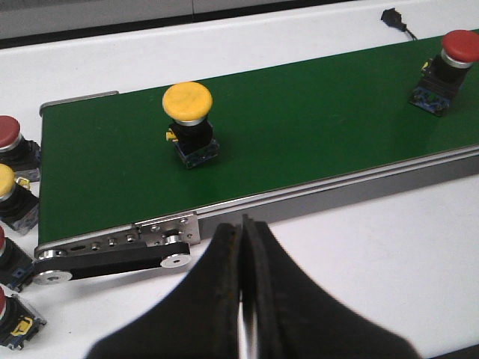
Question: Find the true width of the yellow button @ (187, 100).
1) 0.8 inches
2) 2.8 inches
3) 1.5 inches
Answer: 3

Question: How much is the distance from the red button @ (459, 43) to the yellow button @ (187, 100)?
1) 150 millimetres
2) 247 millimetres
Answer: 2

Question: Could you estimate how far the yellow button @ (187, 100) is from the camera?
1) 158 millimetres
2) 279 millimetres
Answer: 2

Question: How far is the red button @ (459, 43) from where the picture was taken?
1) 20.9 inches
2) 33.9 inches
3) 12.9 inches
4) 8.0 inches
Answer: 3

